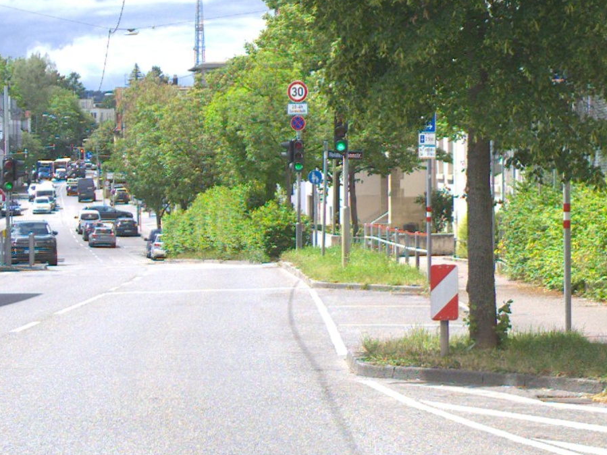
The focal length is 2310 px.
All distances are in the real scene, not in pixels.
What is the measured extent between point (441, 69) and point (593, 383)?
3.88 m

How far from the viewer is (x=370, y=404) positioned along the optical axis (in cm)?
1838

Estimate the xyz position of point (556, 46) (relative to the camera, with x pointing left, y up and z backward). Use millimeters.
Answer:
(-2344, 1664, -21620)

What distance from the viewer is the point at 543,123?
828 inches

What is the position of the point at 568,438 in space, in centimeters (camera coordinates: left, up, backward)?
(-178, -141, -1569)

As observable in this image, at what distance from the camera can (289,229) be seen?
66.8 m

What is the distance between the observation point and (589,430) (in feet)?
53.4

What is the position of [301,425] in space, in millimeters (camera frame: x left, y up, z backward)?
(14, -1402, -16465)

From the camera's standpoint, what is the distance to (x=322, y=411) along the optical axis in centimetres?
1763

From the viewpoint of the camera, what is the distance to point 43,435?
15.4m

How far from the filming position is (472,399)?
18.7 m

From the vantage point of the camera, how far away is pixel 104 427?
16.0 metres

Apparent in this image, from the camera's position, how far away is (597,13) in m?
20.6
